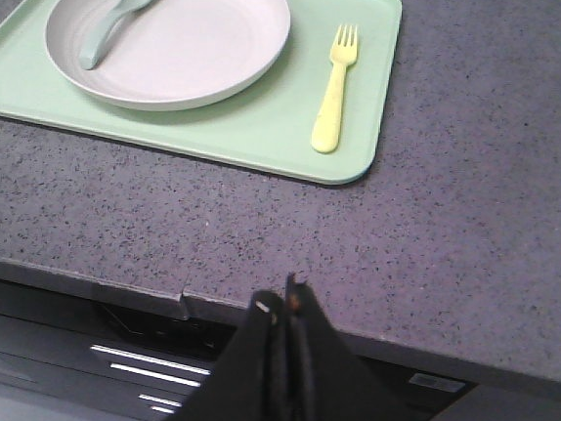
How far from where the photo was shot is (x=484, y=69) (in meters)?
0.453

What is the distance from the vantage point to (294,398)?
0.325ft

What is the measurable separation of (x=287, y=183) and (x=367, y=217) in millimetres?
68

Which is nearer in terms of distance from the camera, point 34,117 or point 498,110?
point 34,117

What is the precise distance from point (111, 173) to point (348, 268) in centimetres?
20.0

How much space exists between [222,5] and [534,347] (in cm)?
41.7

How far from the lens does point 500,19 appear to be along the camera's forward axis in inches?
19.53

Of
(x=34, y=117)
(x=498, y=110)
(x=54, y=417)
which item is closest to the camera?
(x=34, y=117)

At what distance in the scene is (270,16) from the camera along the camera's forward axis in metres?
0.476

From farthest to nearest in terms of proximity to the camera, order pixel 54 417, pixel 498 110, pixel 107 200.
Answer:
pixel 54 417
pixel 498 110
pixel 107 200

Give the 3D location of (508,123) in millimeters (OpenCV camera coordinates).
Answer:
(195, -75, 415)

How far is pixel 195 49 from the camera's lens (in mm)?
459

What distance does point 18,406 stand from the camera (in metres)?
1.026

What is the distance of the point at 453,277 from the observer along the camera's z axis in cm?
33.5

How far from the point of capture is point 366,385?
0.074 meters

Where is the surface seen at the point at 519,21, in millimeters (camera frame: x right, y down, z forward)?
(245, -194, 494)

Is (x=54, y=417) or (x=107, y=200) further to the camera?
(x=54, y=417)

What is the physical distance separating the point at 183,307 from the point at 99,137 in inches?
6.68

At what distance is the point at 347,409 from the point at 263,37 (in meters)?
0.449

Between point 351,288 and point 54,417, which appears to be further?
point 54,417

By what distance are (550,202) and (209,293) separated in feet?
0.866

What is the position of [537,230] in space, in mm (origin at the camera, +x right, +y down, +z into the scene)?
(187, 14, 357)

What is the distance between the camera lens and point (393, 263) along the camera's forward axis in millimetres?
340
